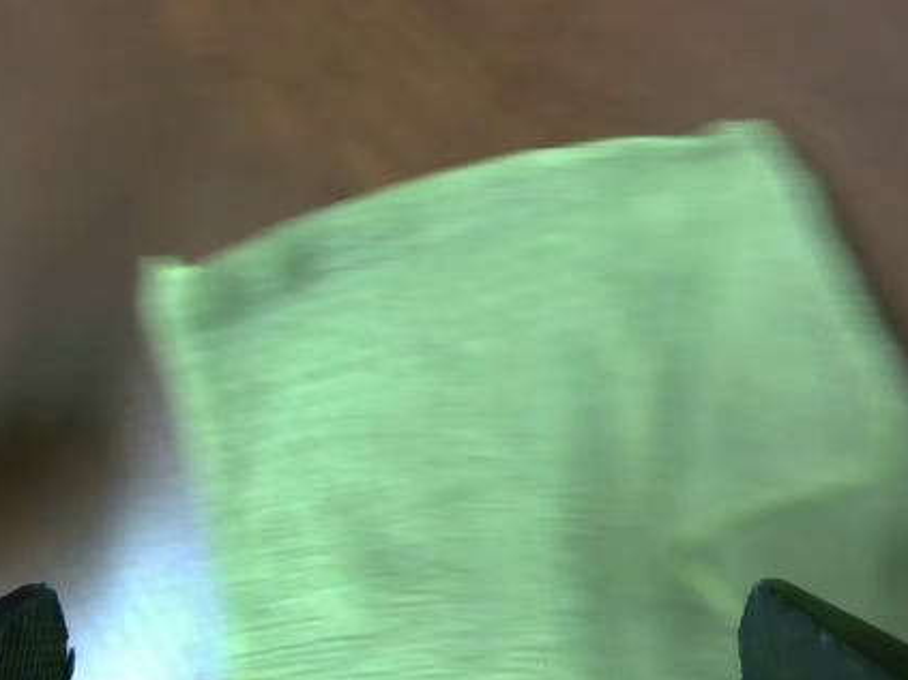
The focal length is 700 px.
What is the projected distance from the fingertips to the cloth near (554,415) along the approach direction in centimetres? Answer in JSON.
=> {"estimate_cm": 12.5}
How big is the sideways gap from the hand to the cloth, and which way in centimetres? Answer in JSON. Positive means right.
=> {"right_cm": 5.1}
